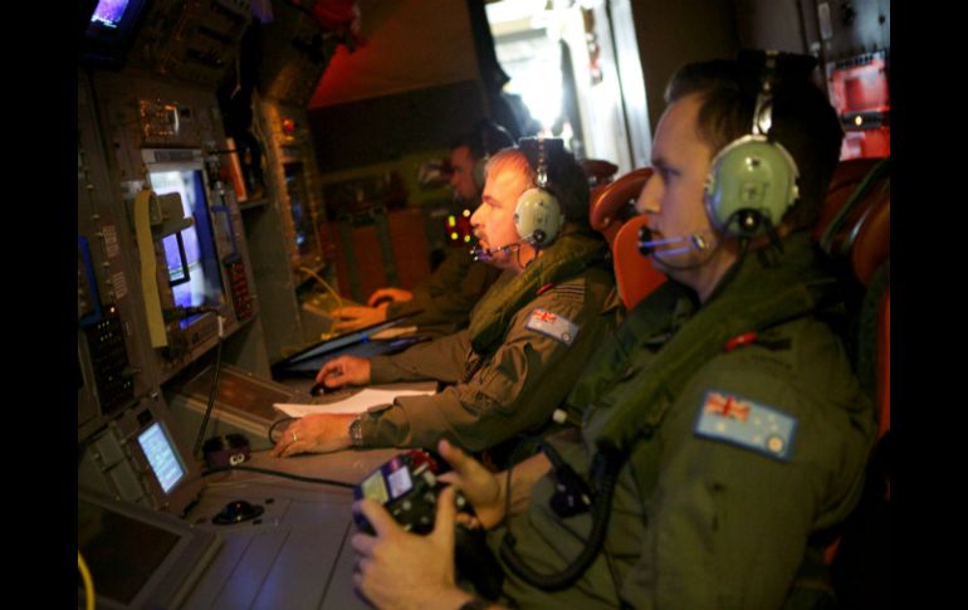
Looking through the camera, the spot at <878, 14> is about 2.071 metres away.
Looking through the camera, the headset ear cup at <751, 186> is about 1.352 metres away.
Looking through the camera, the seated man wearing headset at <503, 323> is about 2.056 metres away.
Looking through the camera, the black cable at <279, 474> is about 1.849 metres away.
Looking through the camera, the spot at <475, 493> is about 1.540 metres away.
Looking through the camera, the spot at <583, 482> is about 1.477 metres away.
